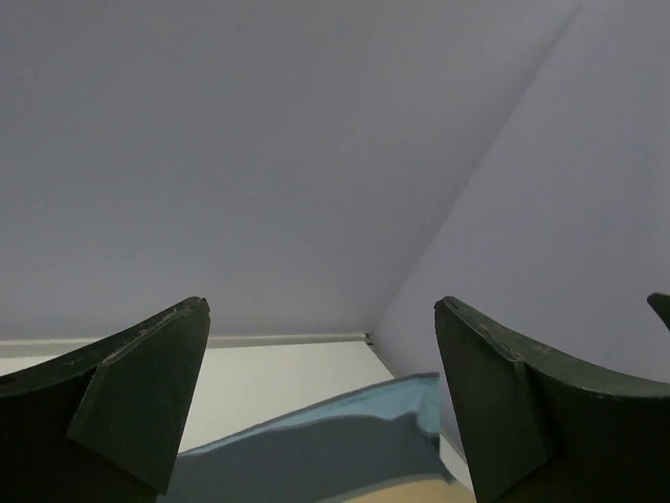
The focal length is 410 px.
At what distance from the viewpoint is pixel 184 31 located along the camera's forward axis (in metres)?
0.48

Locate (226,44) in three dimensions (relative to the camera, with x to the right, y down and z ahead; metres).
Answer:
(-0.141, -0.270, 0.515)

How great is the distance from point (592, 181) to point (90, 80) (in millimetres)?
849

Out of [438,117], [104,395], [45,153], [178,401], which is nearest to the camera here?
[104,395]

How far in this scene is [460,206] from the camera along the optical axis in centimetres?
99.9

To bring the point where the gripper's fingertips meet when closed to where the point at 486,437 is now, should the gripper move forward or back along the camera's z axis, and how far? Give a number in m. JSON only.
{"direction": "back", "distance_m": 0.048}

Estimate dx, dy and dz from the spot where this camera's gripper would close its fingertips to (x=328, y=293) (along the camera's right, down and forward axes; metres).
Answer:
(-0.016, 0.067, 0.786)

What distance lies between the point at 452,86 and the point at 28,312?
79.3 centimetres

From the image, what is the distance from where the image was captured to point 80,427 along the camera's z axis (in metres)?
0.08

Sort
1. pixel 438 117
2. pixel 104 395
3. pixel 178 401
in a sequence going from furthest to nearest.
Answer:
pixel 438 117 → pixel 178 401 → pixel 104 395

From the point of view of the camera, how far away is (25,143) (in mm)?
476

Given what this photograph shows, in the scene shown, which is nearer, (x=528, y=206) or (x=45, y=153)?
(x=45, y=153)

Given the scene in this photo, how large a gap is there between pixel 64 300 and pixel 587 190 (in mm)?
946

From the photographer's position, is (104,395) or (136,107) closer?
(104,395)

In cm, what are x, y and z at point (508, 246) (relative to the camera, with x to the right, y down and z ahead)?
(37.9, -2.4, 90.7)

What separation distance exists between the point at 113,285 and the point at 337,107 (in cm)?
45.5

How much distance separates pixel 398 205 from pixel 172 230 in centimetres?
46.3

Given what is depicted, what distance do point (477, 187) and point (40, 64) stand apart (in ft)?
2.76

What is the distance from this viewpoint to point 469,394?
4.46 inches

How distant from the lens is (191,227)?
65.5 centimetres

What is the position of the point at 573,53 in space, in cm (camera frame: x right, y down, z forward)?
(48.3, -41.7, 83.2)

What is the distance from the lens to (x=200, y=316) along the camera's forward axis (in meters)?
0.14

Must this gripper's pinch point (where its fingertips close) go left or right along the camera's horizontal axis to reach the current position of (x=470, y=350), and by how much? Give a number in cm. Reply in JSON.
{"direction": "right", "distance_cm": 4.2}

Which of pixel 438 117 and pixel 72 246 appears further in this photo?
pixel 438 117

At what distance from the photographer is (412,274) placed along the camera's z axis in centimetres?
107.8

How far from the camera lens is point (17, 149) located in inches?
18.74

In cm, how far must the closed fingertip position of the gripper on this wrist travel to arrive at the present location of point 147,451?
7.1
